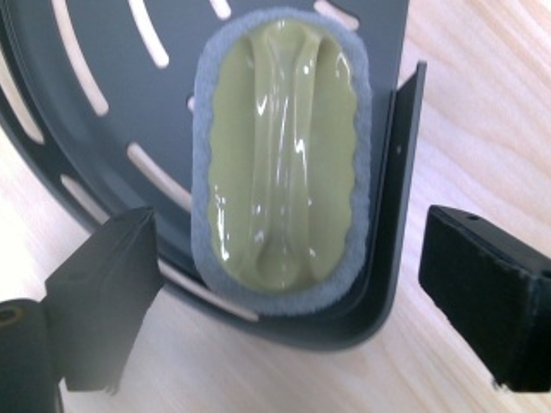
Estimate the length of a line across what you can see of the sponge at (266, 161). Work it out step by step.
True span ≈ 7.5 cm
Edges: (194, 160), (369, 164)
Span in the image = sqrt((369 - 194)^2 + (164 - 160)^2) = 175 px
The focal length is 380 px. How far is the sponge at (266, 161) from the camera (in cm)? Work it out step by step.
Depth = focal length * true span / span in the image = 380 * 7.5 / 175 = 16.3 cm
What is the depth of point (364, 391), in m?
0.190
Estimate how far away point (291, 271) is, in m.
0.153
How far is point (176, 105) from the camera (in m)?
0.194
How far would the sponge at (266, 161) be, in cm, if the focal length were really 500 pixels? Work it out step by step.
Depth = focal length * true span / span in the image = 500 * 7.5 / 175 = 21.4 cm
